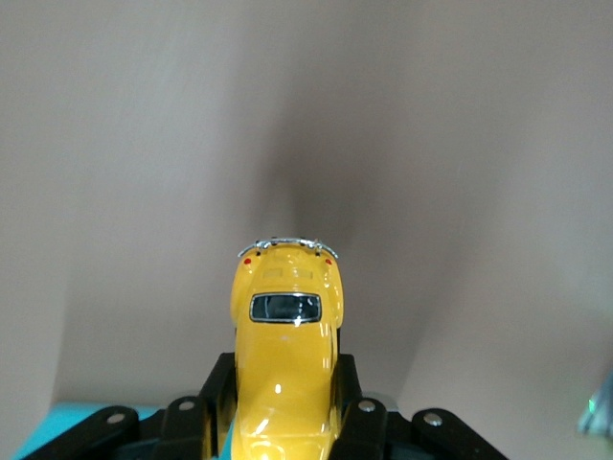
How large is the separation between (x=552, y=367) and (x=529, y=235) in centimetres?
18.2

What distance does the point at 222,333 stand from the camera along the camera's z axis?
334 mm

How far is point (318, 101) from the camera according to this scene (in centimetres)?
28.9

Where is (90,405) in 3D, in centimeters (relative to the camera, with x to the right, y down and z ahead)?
(-19.7, 15.4, 33.0)

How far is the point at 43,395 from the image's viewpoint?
319 mm

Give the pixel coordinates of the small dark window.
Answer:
[285,308]

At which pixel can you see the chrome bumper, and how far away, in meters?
(263, 243), 0.157 meters

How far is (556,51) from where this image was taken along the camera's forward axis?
31.5cm

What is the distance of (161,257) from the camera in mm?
302

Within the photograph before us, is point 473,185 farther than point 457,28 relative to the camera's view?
Yes

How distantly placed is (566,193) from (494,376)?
0.214 meters

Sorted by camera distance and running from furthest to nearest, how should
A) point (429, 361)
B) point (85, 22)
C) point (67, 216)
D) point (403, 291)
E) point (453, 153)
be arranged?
1. point (429, 361)
2. point (403, 291)
3. point (453, 153)
4. point (67, 216)
5. point (85, 22)

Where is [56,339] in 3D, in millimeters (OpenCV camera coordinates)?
(-211, 88, 306)

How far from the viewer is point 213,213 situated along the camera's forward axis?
30.0 cm

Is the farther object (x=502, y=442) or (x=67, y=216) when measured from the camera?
(x=502, y=442)

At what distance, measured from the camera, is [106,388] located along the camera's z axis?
0.328 m

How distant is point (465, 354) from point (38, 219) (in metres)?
0.416

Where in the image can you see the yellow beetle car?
(285, 356)

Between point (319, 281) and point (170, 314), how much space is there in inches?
8.71

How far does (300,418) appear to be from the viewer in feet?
0.424
